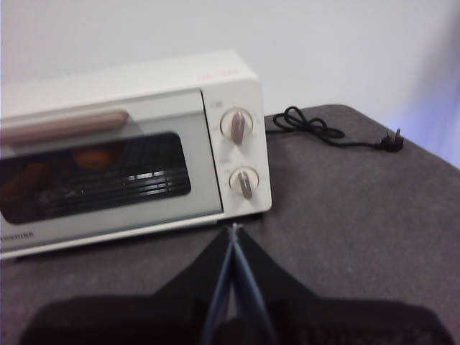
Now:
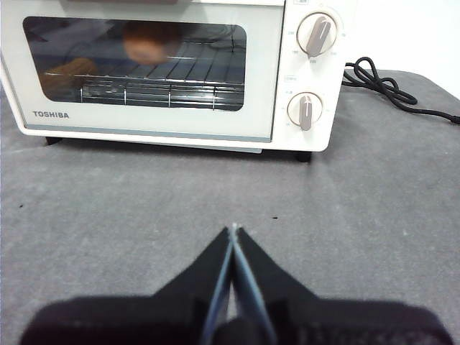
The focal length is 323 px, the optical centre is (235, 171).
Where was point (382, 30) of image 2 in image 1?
[301, 76]
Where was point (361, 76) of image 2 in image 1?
[291, 122]
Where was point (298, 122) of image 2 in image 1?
[241, 192]
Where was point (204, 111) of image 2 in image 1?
[158, 200]
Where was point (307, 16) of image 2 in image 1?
[225, 114]
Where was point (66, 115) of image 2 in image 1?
[31, 234]
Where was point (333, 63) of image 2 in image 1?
[256, 142]
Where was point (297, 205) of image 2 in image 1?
hidden
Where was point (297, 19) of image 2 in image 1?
[218, 118]
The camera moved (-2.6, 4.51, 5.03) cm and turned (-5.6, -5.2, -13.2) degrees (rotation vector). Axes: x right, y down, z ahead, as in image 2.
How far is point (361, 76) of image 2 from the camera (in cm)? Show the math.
Same point in image 1: (291, 122)
Lens distortion: small
Without the rotation = (291, 122) rotated by (5.6, 5.2, 13.2) degrees = (337, 106)
Shift in y = 106 - 76 = 30 px
Pixels from centre = 106 - 171 = -65 px
Depth = (focal length * move down - pixels from centre * move ahead) / shift = (323 * 4.51 - (-65) * 5.03) / 30 = (1456.73 - (-326.95)) / 30 = 1783.68 / 30 = 59.5 cm
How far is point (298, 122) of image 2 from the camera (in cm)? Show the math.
Same point in image 1: (241, 192)
Lens distortion: small
Without the rotation = (241, 192) rotated by (5.6, 5.2, 13.2) degrees = (269, 165)
Shift in y = 165 - 122 = 43 px
Pixels from centre = 165 - 171 = -6 px
Depth = (focal length * move down - pixels from centre * move ahead) / shift = (323 * 4.51 - (-6) * 5.03) / 43 = (1456.73 - (-30.18)) / 43 = 1486.91 / 43 = 34.6 cm
